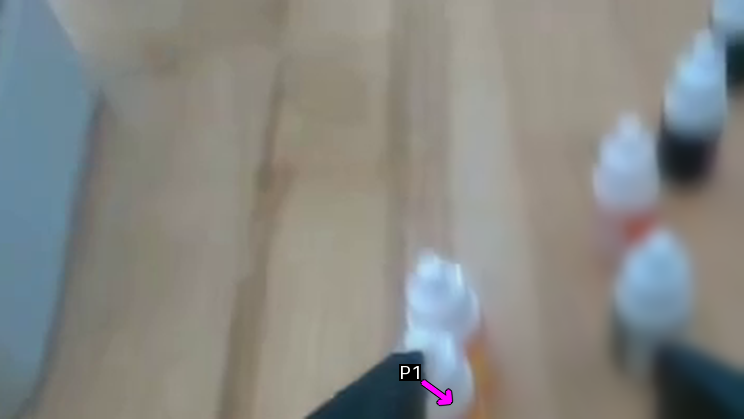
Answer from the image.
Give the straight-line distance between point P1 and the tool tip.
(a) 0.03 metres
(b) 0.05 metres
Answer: (b) 0.05 metres
